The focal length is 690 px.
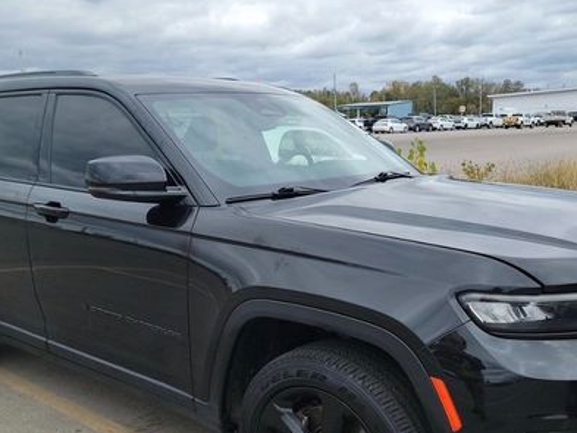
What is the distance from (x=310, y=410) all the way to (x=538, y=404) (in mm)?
853

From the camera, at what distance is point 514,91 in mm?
4783

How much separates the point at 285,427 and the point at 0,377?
9.05 feet

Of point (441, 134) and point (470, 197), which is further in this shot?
point (441, 134)

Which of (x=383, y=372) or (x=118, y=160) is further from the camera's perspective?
(x=118, y=160)

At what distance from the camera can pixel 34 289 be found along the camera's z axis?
359 cm

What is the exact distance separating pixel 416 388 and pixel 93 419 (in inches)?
91.9

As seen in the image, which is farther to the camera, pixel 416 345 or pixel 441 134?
pixel 441 134

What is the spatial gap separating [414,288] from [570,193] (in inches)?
54.6

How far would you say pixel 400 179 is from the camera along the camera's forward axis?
11.5 feet

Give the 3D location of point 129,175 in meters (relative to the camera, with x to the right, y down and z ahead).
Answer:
(-0.62, -0.16, 2.68)

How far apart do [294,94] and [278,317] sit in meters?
1.93

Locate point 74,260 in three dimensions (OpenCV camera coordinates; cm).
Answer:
(-103, 21, 329)

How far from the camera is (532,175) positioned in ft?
17.6

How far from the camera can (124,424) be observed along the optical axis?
12.2ft

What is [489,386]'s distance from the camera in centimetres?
197

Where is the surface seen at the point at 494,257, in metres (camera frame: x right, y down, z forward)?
(0.62, 0.13, 2.08)

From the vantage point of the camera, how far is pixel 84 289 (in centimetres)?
327

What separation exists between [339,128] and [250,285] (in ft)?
5.43

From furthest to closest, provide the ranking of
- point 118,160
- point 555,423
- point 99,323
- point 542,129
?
point 542,129, point 99,323, point 118,160, point 555,423

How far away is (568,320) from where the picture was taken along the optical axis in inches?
79.2

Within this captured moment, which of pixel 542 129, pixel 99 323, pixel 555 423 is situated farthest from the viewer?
pixel 542 129

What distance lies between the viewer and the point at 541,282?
2012mm
